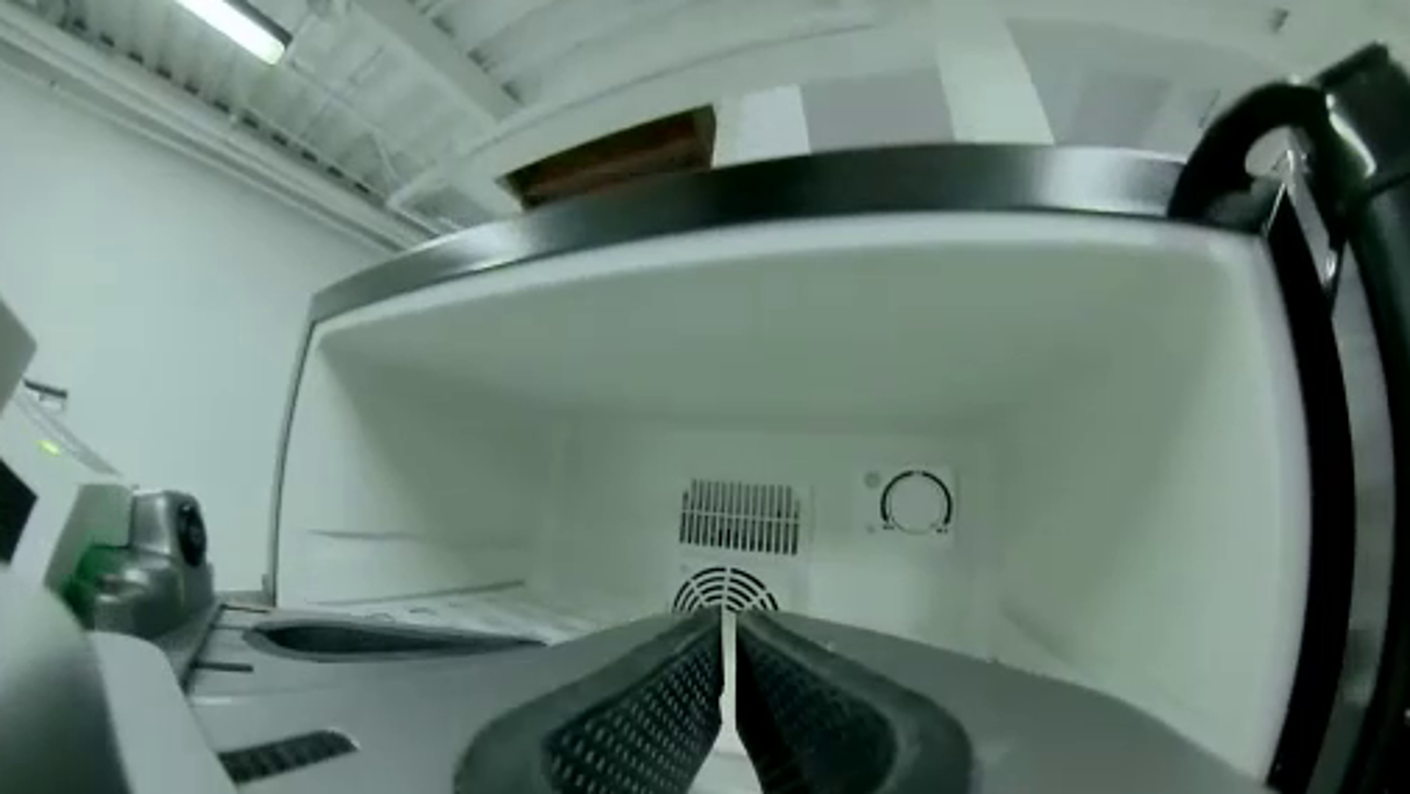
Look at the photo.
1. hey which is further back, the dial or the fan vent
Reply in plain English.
When the dial and the fan vent are compared by camera distance, the farther is the fan vent.
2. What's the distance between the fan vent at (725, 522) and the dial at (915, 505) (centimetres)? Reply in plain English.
Straight-line distance, the fan vent to the dial: 15.2 centimetres.
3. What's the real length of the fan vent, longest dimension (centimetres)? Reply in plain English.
At full length, the fan vent measures close to 10.2 centimetres.
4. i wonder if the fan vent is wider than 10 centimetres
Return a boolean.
False
